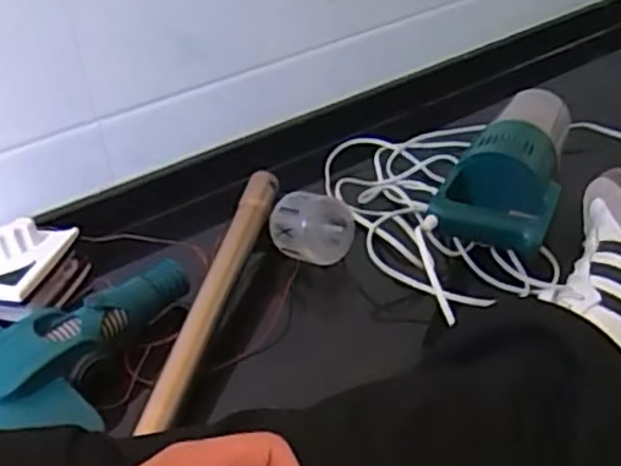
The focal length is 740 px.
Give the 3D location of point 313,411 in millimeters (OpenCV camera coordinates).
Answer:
(2, 118, 487)

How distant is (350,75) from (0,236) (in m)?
0.505

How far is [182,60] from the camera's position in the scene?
840mm

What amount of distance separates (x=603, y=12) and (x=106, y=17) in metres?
0.928

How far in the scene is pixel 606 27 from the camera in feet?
4.345

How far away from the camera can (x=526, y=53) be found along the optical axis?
1.202 m

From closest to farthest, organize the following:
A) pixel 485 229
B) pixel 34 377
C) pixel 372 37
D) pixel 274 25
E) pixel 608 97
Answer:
pixel 34 377, pixel 485 229, pixel 274 25, pixel 372 37, pixel 608 97

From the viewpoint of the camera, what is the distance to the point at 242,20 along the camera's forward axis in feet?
2.808

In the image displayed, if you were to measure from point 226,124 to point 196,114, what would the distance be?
0.047m

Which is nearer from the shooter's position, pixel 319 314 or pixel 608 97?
pixel 319 314

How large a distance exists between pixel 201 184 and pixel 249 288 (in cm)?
17.4

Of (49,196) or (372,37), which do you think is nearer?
(49,196)

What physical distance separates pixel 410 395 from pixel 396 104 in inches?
24.80

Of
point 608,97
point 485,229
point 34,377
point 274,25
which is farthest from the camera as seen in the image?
point 608,97

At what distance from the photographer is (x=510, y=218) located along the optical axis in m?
0.679

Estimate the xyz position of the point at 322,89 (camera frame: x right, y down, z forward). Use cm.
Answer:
(1.5, -19.0, 97.6)

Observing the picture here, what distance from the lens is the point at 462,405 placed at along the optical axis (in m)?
0.478

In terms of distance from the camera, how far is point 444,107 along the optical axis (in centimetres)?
110.4

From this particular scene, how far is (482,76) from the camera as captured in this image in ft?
3.767

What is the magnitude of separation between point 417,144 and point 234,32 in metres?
0.276

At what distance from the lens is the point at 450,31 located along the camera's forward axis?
3.598 feet

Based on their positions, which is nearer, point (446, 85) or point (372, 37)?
point (372, 37)

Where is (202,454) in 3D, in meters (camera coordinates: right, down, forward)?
(-0.044, 0.091, 0.300)
